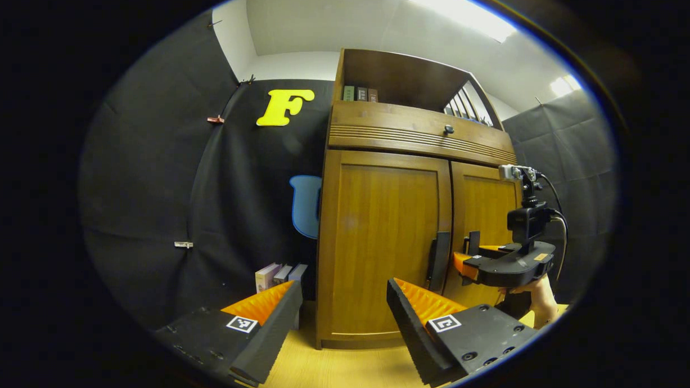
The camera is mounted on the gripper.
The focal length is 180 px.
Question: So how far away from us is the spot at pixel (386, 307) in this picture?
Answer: 31.7 centimeters

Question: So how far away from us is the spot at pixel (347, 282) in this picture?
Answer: 32.3 centimeters

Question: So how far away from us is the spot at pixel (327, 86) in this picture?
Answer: 94.7 centimeters

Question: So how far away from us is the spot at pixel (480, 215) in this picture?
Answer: 34.4 centimeters

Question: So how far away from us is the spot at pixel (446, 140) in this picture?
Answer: 37.4 centimeters

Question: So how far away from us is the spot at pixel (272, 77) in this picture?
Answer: 92.5 centimeters

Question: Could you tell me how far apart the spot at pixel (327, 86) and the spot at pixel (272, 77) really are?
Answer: 41.3 centimeters

